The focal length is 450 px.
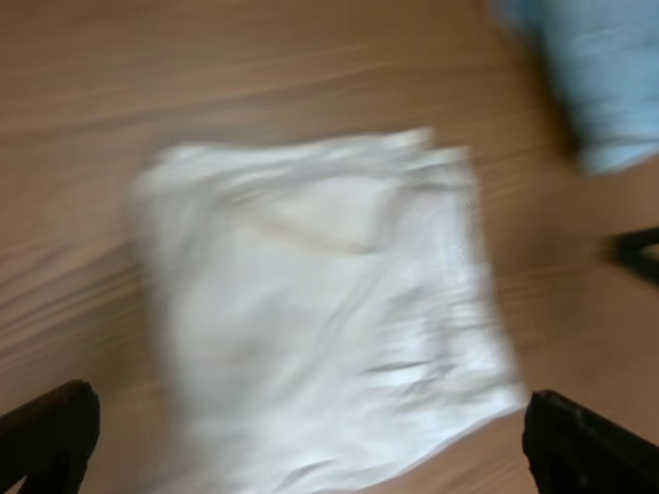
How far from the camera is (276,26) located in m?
0.392

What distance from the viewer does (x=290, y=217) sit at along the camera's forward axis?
1.273 ft

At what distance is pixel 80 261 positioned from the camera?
1.101 ft

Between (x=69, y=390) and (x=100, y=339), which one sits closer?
(x=69, y=390)

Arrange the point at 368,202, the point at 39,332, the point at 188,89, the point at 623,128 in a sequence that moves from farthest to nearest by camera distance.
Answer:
the point at 623,128 > the point at 368,202 > the point at 188,89 > the point at 39,332

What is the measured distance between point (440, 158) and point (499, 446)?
289 mm

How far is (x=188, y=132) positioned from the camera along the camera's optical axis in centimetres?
36.5

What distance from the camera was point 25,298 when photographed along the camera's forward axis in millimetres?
323

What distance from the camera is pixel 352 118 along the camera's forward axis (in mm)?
410

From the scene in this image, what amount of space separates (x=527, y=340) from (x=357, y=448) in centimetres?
20.4

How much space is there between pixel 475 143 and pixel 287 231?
0.213 m

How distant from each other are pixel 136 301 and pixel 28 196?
0.112m

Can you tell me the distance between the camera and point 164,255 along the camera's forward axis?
0.355 meters

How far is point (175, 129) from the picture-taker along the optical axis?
0.362m

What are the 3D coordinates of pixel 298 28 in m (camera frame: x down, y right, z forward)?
(-0.196, -0.028, 0.398)

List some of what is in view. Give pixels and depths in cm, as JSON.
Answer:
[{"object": "shorts", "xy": [327, 290], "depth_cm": 39.5}]

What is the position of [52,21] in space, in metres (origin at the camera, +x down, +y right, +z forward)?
(-0.176, -0.216, 0.338)

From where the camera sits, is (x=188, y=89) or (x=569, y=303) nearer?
(x=188, y=89)
